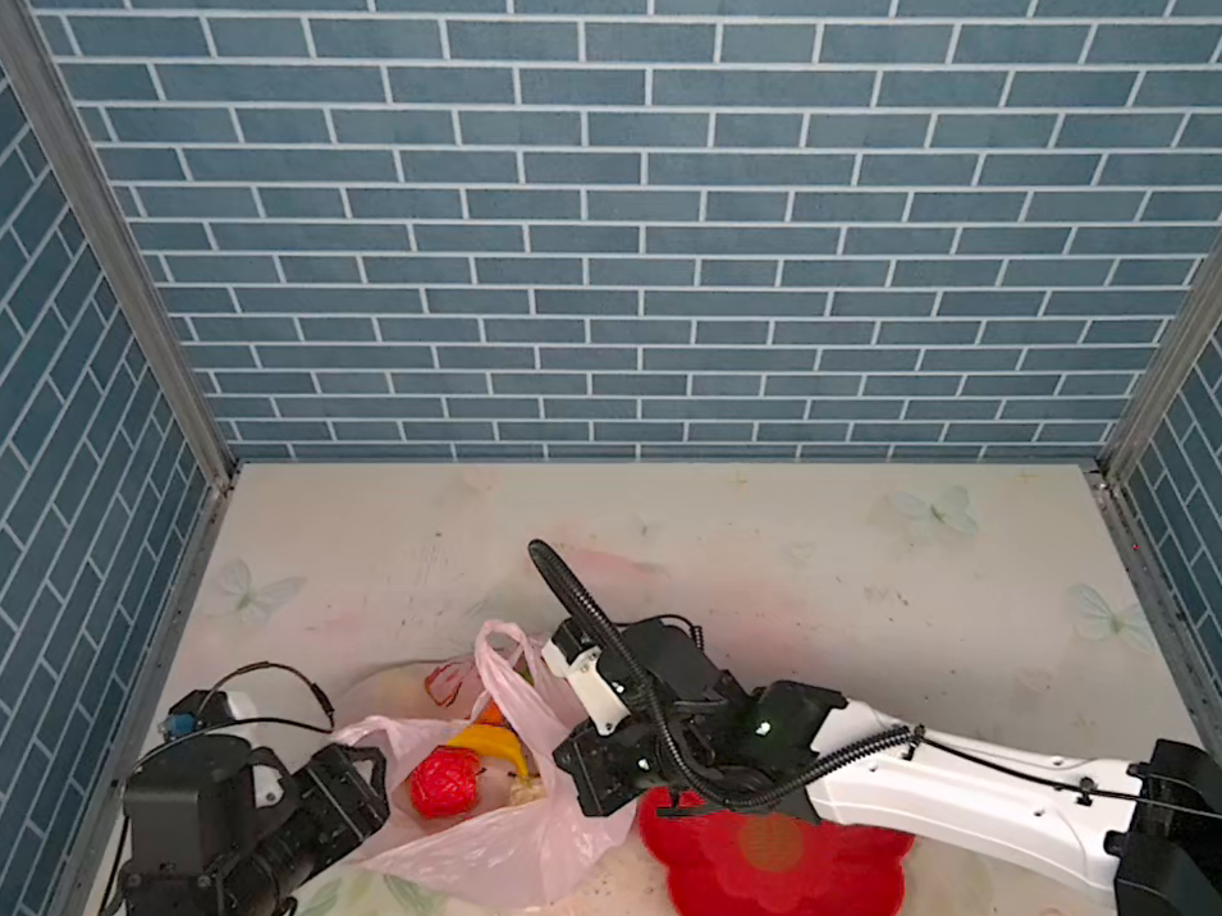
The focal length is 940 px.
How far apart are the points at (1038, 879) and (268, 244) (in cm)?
94.9
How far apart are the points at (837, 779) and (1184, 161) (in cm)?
80.0
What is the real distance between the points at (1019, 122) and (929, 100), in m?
0.10
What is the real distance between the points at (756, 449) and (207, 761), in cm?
88.5
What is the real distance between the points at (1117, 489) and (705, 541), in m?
0.59
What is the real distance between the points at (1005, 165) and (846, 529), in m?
0.44
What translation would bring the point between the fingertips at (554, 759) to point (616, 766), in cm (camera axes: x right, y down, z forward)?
5.5, -1.6, -9.8
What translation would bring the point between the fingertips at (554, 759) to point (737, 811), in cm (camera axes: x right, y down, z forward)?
13.3, -1.7, -22.0
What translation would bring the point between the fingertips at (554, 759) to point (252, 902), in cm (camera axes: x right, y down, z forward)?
-15.4, 2.6, -25.8
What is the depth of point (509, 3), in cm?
83.7
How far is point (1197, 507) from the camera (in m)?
1.11
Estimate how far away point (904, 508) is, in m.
1.21
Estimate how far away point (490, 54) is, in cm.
86.8
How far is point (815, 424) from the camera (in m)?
1.23
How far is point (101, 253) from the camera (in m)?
1.00
